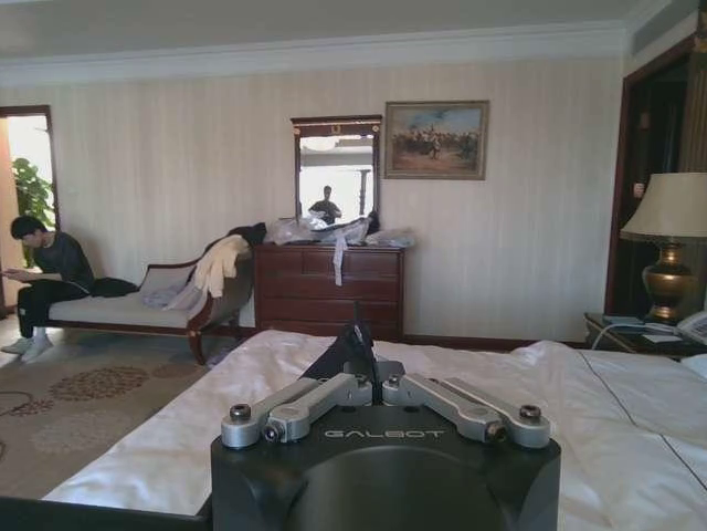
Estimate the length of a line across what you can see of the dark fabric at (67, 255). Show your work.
True size ≈ 30.9 cm
Edge pixels: (60, 274), (74, 239)
Size in the image = √((74 − 60)² + (274 − 239)²) = 38 px
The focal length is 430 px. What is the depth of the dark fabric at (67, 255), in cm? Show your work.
Distance = focal length × true size ÷ size in the image = 430 × 30.9 ÷ 38 = 349.7 cm
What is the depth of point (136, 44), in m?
3.615
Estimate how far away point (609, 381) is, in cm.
124.9
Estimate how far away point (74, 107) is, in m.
4.017
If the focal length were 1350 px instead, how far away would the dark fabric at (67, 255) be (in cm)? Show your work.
Distance = focal length × true size ÷ size in the image = 1350 × 30.9 ÷ 38 = 1097.8 cm
